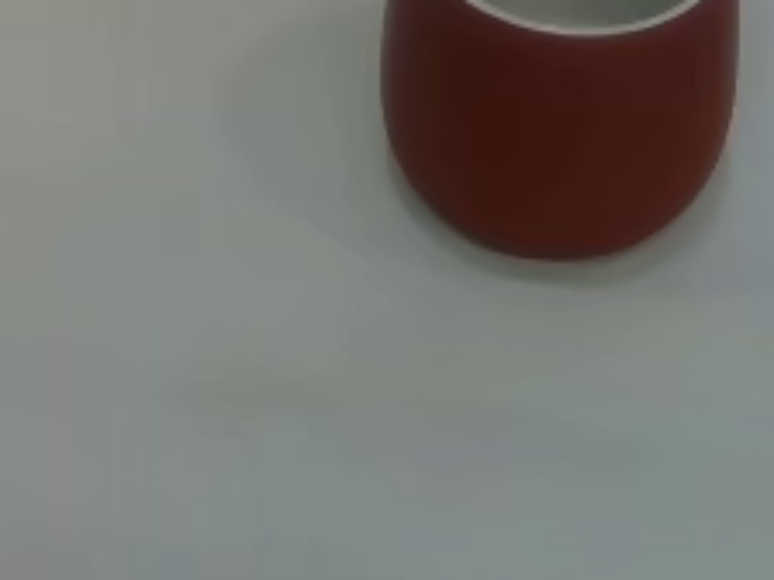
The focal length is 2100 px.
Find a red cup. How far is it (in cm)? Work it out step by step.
Position in the image: (561, 63)
Edge pixels: (385, 25), (737, 25)
Span in the image = 737 - 385 = 352 px
True span ≈ 9.0 cm
Depth = focal length · true span / span in the image = 2100 · 9.0 / 352 = 53.7 cm
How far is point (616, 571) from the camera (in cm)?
52.5
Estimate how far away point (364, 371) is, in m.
0.549
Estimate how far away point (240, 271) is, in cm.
56.2
